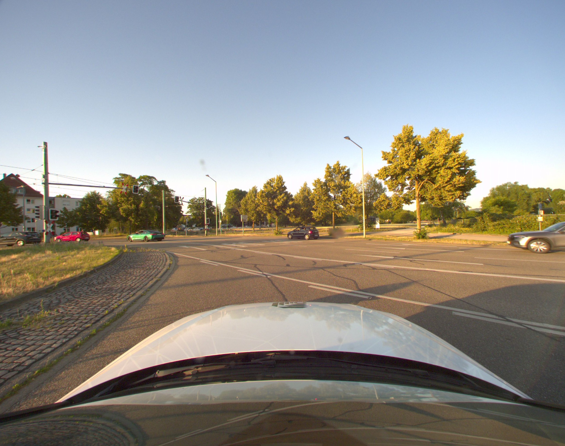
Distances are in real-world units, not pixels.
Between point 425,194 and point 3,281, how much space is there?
23.5 meters

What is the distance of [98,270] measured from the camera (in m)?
6.90

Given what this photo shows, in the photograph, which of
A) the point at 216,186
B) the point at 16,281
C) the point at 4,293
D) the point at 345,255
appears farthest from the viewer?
the point at 216,186

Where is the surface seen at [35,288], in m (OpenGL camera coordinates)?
(-5.52, -1.44, -4.65)

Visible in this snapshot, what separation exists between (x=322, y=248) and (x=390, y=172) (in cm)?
1160

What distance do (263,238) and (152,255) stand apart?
1620cm

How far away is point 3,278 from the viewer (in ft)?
19.0

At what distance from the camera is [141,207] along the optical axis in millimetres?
39266

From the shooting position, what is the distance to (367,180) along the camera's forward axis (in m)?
32.2

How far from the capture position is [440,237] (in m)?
19.8

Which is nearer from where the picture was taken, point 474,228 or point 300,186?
point 474,228

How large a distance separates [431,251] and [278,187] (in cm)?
2447

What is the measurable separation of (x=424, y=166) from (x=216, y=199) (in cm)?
3139

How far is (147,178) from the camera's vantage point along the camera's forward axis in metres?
47.1

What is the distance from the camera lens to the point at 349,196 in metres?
24.9

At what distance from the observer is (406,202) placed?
2080 cm

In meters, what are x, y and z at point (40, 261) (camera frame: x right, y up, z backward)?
(-10.33, -1.64, -8.88)

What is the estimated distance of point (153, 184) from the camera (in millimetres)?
47139

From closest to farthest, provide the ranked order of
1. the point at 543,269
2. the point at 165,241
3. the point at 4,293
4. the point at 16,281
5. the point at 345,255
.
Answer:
1. the point at 4,293
2. the point at 16,281
3. the point at 543,269
4. the point at 345,255
5. the point at 165,241

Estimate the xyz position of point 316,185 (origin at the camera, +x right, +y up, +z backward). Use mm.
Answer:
(3622, 4374, -25646)

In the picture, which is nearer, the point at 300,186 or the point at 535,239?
the point at 535,239

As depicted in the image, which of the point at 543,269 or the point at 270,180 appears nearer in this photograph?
the point at 543,269

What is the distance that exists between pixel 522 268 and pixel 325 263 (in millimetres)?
6414
